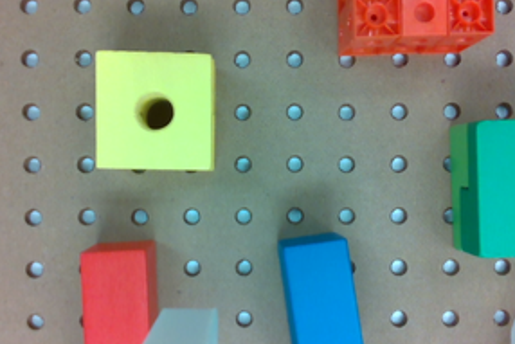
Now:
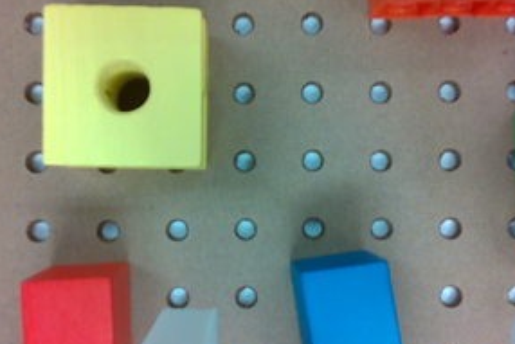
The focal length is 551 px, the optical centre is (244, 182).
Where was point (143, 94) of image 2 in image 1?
[168, 116]
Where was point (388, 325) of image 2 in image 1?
[346, 285]
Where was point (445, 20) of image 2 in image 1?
[397, 56]
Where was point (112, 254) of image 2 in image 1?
[142, 235]
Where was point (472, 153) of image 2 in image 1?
[416, 159]
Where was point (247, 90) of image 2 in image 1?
[245, 110]
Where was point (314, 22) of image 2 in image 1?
[296, 58]
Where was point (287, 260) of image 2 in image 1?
[274, 239]
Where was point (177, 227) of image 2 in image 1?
[191, 214]
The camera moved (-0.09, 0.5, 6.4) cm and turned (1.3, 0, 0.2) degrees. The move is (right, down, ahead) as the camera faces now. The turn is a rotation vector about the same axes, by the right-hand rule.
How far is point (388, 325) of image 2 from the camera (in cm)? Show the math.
Match in image 1: (346, 285)
Lens distortion: small
Corrected for the turn = (346, 285) rotated by (-1.3, 0, -0.2) degrees = (347, 298)
Parallax in x = 347 - 388 = -41 px
Pixels from centre = 347 - 244 = 103 px
Depth = (focal length * move right - pixels from centre * move ahead) / parallax = (551 * (-0.09) - 103 * 6.4) / (-41) = (-49.59 - 659.2) / (-41) = -708.79 / (-41) = 17.3 cm
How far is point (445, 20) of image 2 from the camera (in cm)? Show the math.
Match in image 1: (397, 56)
Lens distortion: small
Corrected for the turn = (397, 56) rotated by (-1.3, 0, -0.2) degrees = (396, 69)
Parallax in x = 396 - 445 = -49 px
Pixels from centre = 396 - 244 = 152 px
Depth = (focal length * move right - pixels from centre * move ahead) / parallax = (551 * (-0.09) - 152 * 6.4) / (-49) = (-49.59 - 972.8) / (-49) = -1022.39 / (-49) = 20.9 cm
